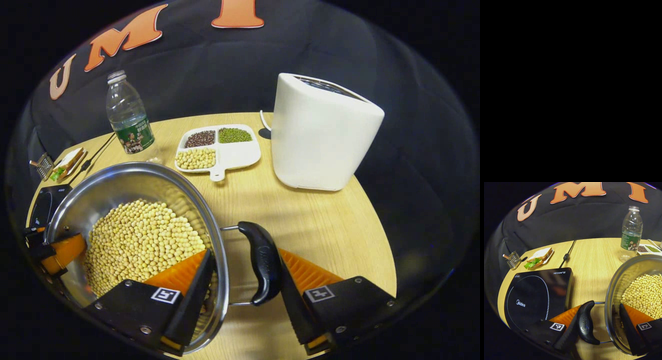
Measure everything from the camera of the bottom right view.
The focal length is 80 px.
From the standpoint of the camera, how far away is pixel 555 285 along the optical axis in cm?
17.2

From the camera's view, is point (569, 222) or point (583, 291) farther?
point (569, 222)

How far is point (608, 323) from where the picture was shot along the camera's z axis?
7.3 centimetres

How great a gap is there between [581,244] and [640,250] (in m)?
0.294

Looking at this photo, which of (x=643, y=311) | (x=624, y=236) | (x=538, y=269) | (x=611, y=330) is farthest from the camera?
(x=538, y=269)

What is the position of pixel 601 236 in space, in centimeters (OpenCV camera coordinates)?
(16.9, -26.0, 44.6)

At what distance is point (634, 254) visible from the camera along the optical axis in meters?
0.185

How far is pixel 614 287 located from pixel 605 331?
112mm

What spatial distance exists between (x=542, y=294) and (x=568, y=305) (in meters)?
0.067

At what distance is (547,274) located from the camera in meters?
0.205

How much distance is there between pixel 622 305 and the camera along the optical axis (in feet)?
0.356

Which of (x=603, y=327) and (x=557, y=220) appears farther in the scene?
(x=557, y=220)

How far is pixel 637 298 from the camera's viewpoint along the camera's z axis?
117 mm

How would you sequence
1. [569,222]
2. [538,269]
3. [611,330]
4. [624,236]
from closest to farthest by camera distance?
[611,330]
[624,236]
[538,269]
[569,222]

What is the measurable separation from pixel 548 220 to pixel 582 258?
430 mm

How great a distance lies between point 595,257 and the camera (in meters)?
0.283

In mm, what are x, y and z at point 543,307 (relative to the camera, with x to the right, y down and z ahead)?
(-66, 79, 136)

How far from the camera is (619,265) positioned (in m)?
0.223

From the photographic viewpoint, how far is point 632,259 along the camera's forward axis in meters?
0.125

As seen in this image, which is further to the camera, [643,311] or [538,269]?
[538,269]

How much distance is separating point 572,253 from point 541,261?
0.145 meters

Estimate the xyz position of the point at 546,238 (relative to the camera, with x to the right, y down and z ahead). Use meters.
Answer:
(-0.228, -0.278, 0.566)

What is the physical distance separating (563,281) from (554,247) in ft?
1.199
